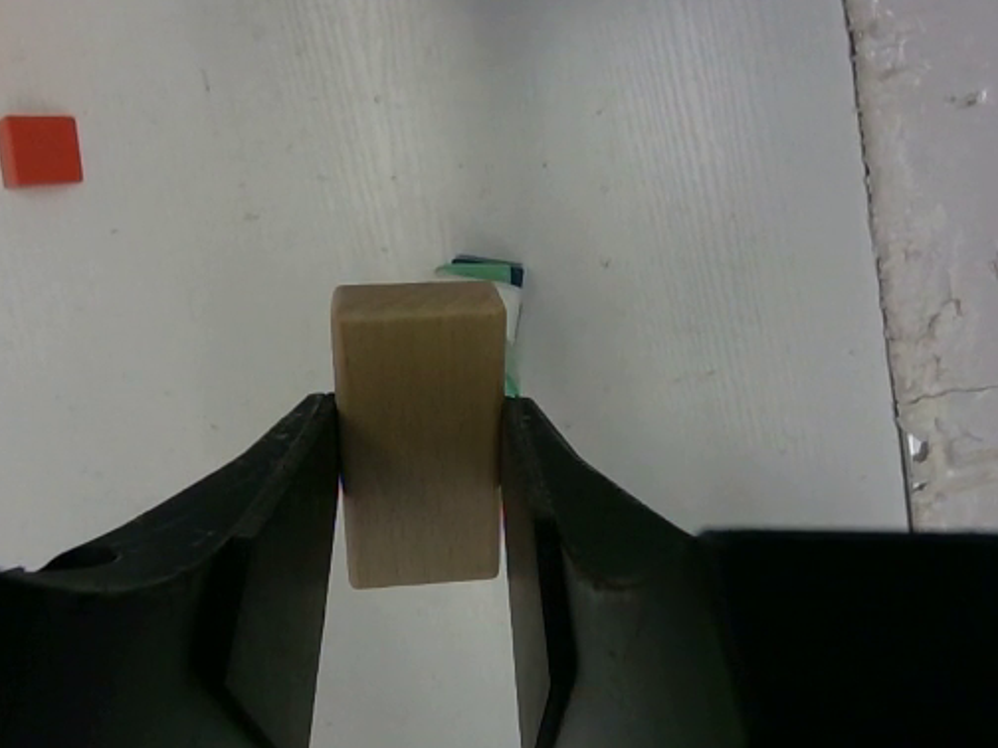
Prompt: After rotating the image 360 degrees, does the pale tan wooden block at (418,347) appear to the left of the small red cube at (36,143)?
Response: No

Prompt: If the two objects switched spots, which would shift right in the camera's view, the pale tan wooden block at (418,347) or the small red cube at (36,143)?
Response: The small red cube

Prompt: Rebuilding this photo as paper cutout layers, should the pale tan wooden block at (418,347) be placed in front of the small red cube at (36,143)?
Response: Yes

